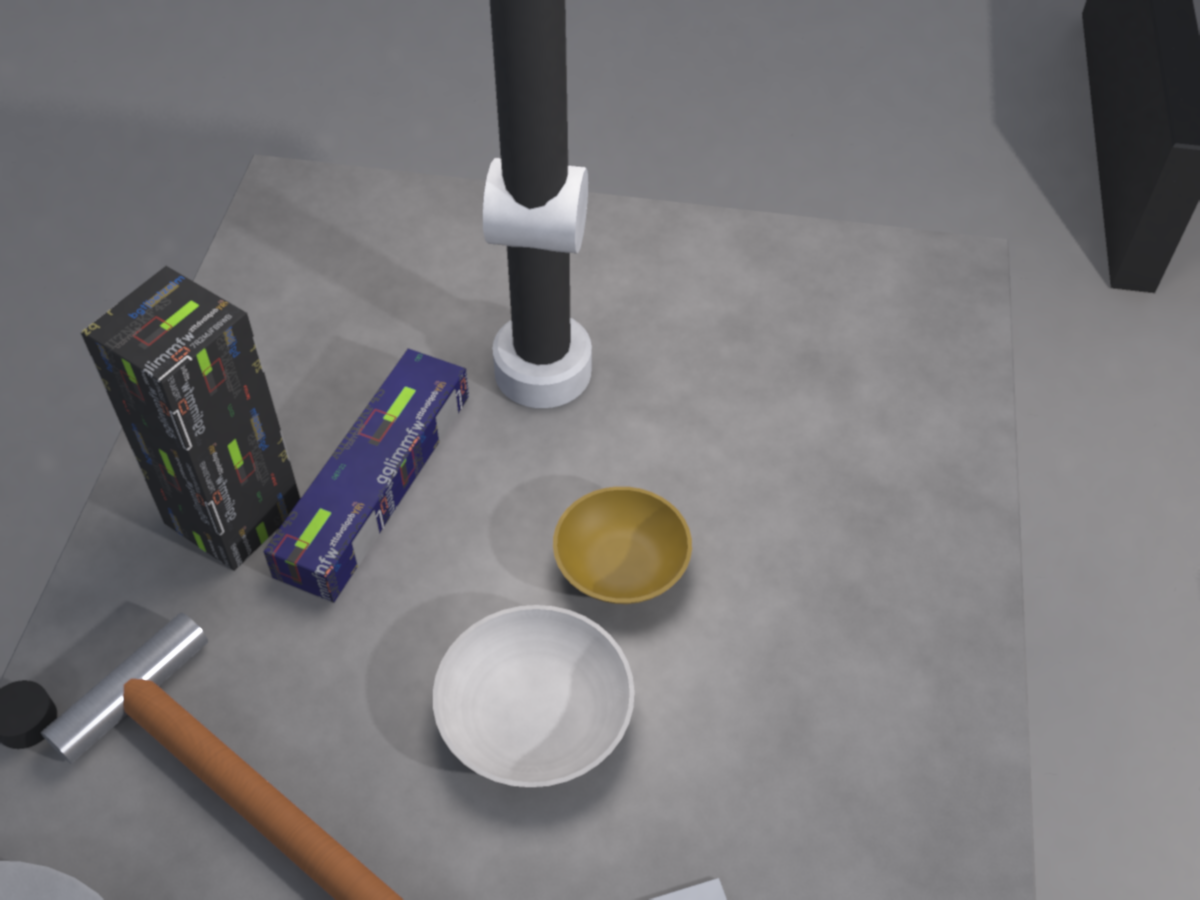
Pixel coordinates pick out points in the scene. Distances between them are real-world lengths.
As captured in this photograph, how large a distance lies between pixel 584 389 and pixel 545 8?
0.335m

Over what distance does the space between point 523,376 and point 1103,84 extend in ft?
5.721

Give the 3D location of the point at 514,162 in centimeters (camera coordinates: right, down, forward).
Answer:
(-5.4, -18.1, 84.5)

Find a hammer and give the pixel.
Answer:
(208, 758)

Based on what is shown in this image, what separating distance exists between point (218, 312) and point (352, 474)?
0.174 meters

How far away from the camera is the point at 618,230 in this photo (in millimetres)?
1134

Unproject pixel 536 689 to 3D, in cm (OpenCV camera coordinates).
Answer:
(-4.1, 15.4, 86.5)

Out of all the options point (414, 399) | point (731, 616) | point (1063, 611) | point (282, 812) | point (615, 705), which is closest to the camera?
point (282, 812)

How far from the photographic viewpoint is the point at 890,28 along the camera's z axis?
2.551 metres

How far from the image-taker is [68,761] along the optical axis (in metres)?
0.830

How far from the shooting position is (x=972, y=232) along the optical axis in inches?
86.97

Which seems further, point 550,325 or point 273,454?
point 550,325

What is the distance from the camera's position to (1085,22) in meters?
2.537

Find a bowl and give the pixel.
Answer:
[533,696]

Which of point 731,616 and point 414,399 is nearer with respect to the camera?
point 731,616

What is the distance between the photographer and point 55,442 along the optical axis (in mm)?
1926

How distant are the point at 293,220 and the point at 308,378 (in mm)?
180

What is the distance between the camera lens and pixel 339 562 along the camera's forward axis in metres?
0.893

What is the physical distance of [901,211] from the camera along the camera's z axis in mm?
2239
